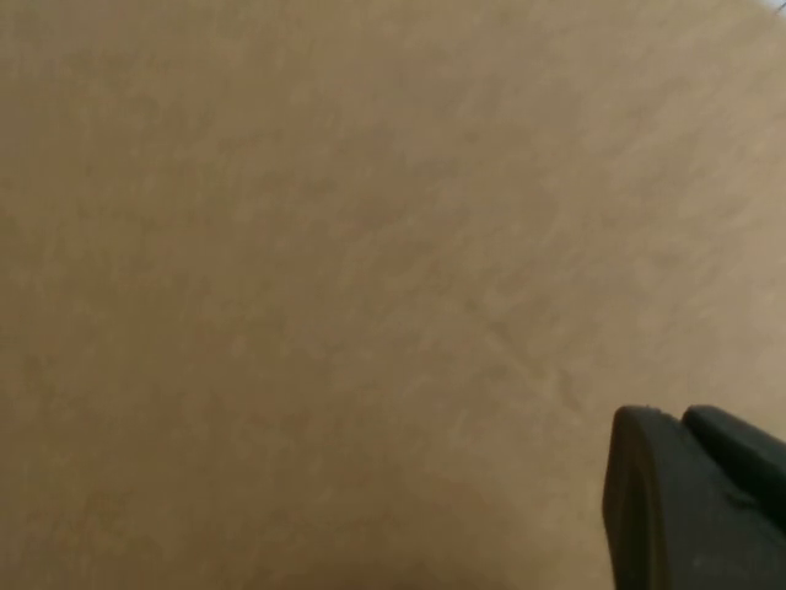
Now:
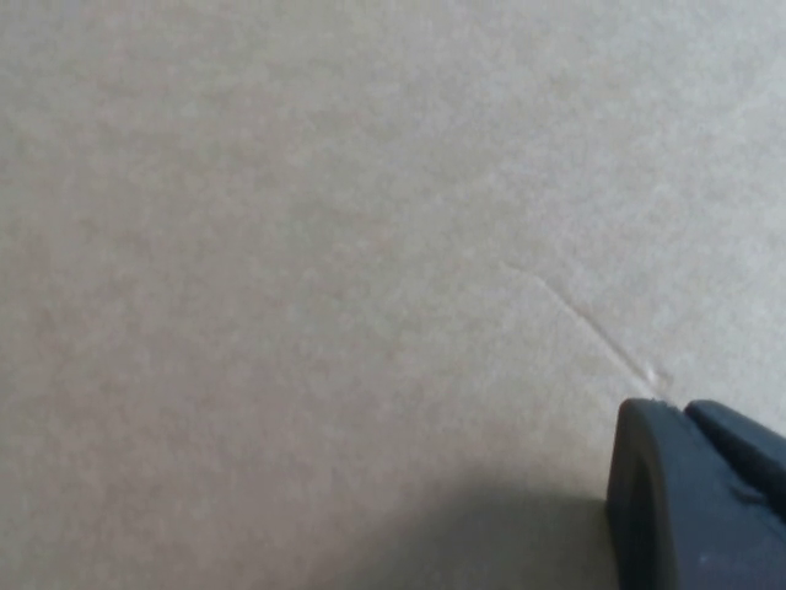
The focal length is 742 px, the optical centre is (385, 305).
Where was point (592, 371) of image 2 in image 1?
[500, 387]
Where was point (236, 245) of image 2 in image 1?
[207, 301]
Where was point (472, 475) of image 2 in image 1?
[399, 475]
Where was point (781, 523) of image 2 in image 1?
on the gripper
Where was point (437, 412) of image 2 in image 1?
[372, 427]
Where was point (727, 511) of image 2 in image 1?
on the gripper
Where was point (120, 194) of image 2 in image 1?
[114, 266]
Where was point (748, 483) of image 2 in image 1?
on the gripper
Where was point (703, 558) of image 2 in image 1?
on the gripper
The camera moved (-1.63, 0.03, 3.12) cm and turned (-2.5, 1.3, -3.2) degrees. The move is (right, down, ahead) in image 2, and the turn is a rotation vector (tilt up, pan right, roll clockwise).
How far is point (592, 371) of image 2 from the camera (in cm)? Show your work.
Match in image 1: (500, 387)
Lens distortion: small
Corrected for the turn = (500, 387) rotated by (2.5, -1.3, 3.2) degrees = (479, 360)
Shift in x = 479 - 592 = -113 px
Pixels from centre = 479 - 385 = 94 px
Depth = (focal length * move right - pixels from centre * move ahead) / shift = (742 * (-1.63) - 94 * 3.12) / (-113) = (-1209.46 - 293.28) / (-113) = -1502.74 / (-113) = 13.3 cm
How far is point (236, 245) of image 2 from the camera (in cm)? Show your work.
Match in image 1: (207, 301)
Lens distortion: small
Corrected for the turn = (207, 301) rotated by (2.5, -1.3, 3.2) degrees = (190, 258)
Shift in x = 190 - 236 = -46 px
Pixels from centre = 190 - 385 = -195 px
Depth = (focal length * move right - pixels from centre * move ahead) / shift = (742 * (-1.63) - (-195) * 3.12) / (-46) = (-1209.46 - (-608.4)) / (-46) = -601.06 / (-46) = 13.1 cm
